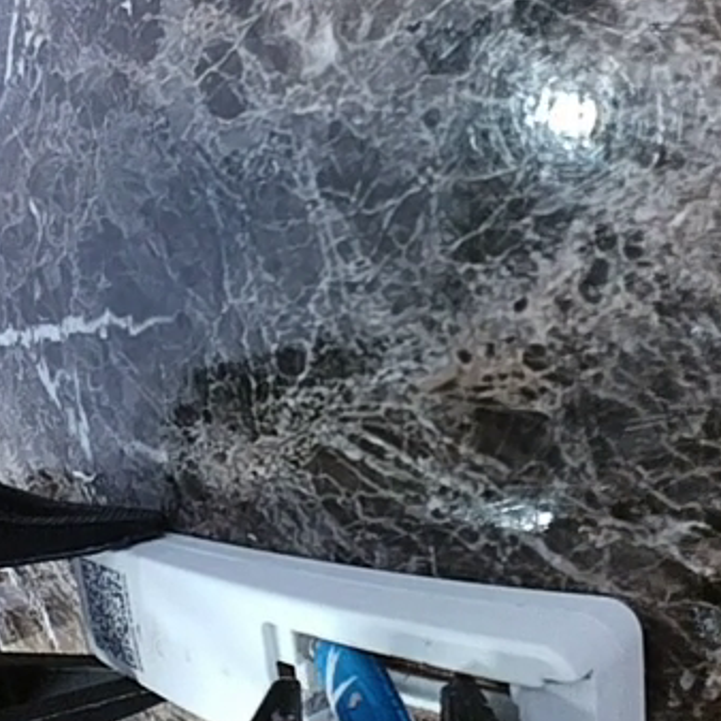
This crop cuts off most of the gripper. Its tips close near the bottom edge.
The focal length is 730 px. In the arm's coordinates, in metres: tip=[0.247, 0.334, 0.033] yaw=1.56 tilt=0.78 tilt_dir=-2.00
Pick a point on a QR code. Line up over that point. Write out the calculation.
QR code: pixel (103, 585)
Where the gripper would land: (373, 706)
Offset right in the picture ≈ -0.094 m
Offset up in the picture ≈ -0.019 m, ignoring height (the point only appears above the landing spot because of the viewpoint)
Picture right, in the arm's axes = (cos(yaw), sin(yaw)) = (cos(1.56), sin(1.56)) = (0.011, 1.000)
Picture up, in the arm's axes = (-sin(yaw), cos(yaw)) = (-1.000, 0.011)
Move = offset right × picture right + offset up × picture up = -0.094 × (0.011, 1.000) + (-0.019) × (-1.000, 0.011) = (0.018, -0.094) m
Target = tip + move = (0.247, 0.334) + (0.018, -0.094) = (0.265, 0.240) m
Length of the move = √(0.018² + (-0.094)²) = 0.096 m
Lined up to begin with (within 0.02 m)? 0.096 ≥ 0.02, so no
